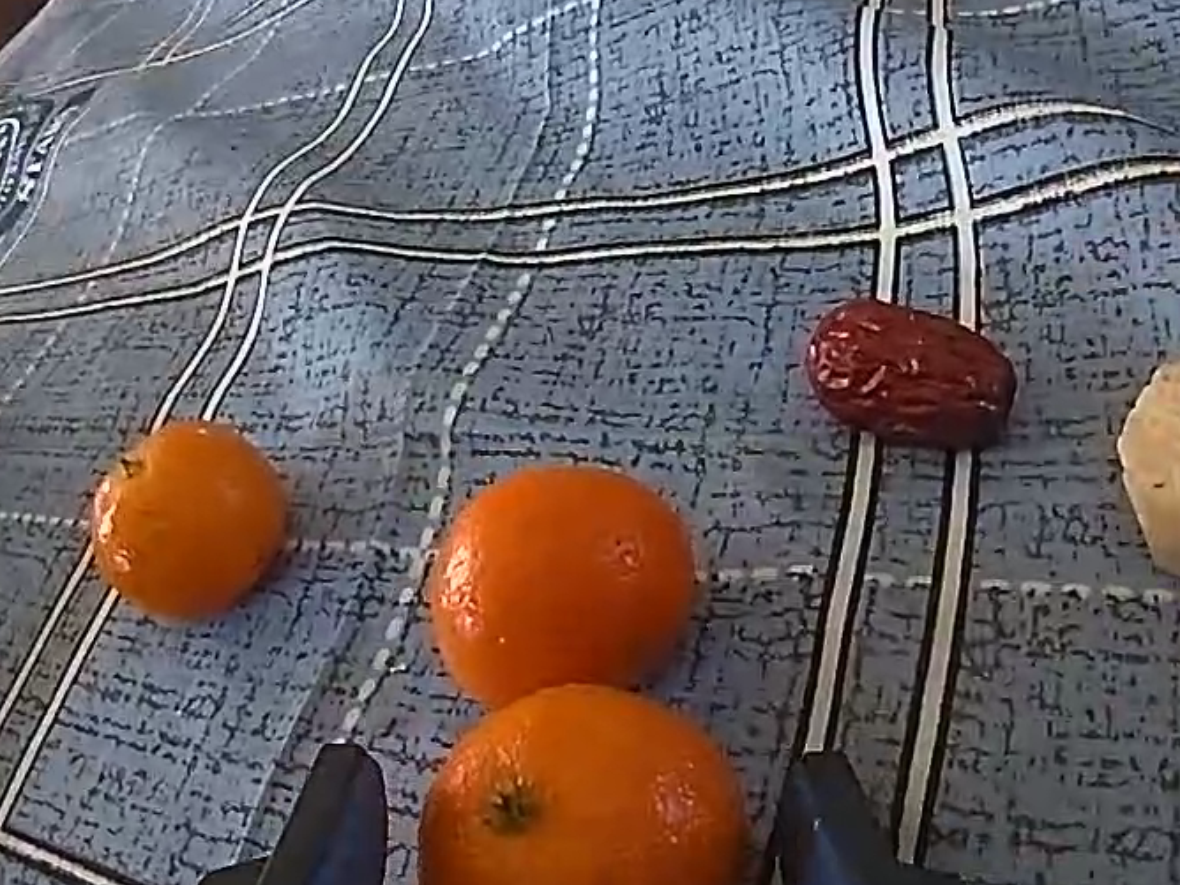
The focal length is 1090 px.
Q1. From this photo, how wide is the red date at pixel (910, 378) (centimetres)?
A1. 1.9 cm

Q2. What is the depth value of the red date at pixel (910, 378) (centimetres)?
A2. 14.5 cm

